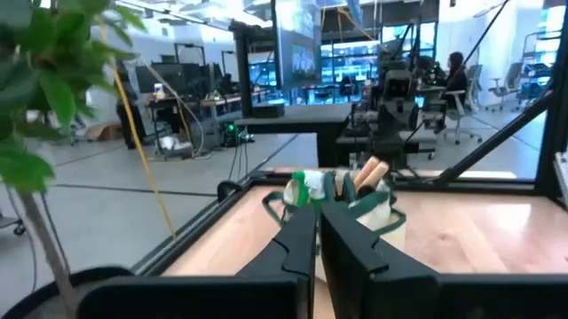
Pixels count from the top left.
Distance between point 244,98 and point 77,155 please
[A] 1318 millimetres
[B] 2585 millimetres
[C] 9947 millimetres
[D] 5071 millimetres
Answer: D
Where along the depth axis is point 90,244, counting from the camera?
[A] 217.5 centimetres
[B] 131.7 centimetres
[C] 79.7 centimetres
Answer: A
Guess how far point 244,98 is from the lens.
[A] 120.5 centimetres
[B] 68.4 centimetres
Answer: A
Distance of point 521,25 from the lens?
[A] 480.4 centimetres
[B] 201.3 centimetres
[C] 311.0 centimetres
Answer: A
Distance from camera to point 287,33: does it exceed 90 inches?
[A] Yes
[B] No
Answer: B
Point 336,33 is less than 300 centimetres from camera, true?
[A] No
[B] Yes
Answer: A
